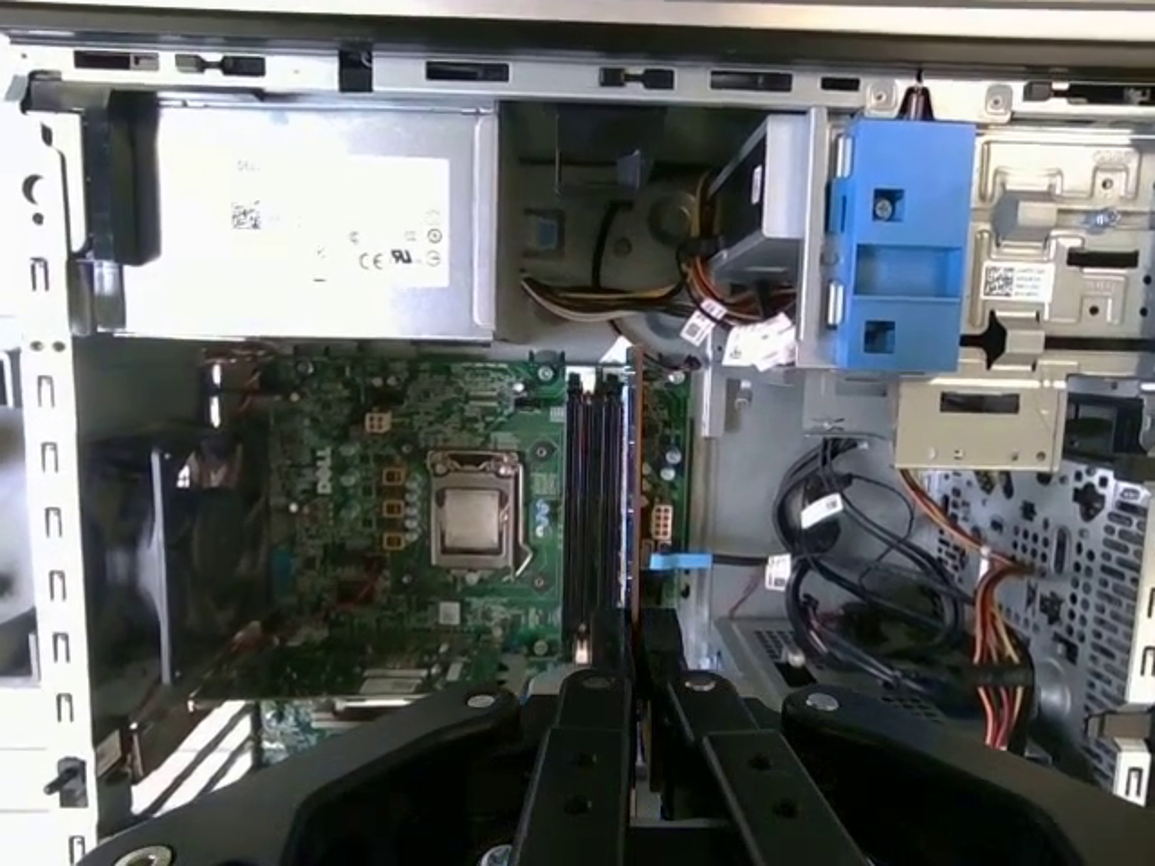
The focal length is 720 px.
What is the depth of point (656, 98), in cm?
23.1
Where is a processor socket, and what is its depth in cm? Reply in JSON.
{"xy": [475, 486], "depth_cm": 39.4}
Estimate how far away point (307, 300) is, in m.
0.246
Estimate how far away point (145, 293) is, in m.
0.244
